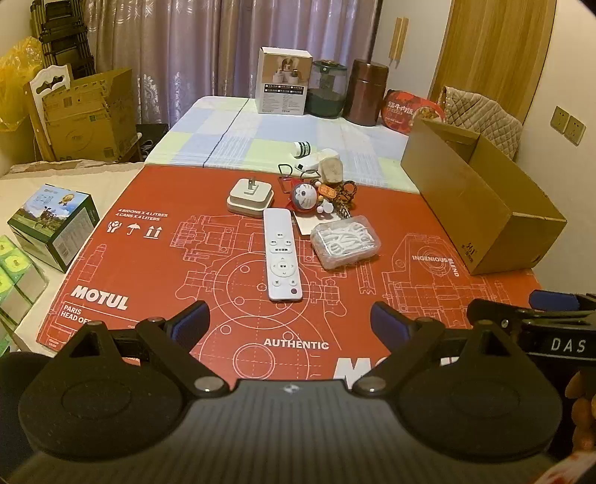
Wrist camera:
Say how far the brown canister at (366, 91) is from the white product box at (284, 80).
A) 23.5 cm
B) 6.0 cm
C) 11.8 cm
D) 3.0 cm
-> A
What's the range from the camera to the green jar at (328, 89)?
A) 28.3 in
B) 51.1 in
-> A
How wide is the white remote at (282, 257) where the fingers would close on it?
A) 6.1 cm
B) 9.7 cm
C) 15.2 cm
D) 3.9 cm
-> D
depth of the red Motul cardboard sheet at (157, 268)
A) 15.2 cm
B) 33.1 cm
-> B
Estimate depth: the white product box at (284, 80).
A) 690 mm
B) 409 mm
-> A
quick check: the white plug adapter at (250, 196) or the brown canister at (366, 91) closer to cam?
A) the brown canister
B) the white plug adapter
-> B
